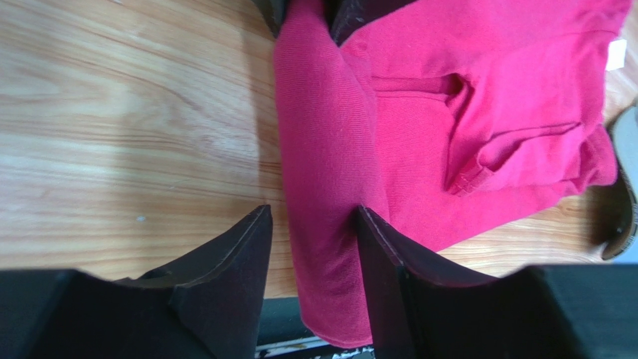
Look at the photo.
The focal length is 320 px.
Q: is point [16, 57] behind point [457, 125] depth-wise
1: Yes 2: No
A: 2
Q: If I'm looking through this camera, how far away is the tube at [322, 149]?
1: 8.0 cm 2: 13.3 cm 3: 4.8 cm 4: 22.2 cm
A: 2
Q: Can you tell if point [584, 135] is closer to the camera than point [220, 153]?
1: No 2: Yes
A: 1
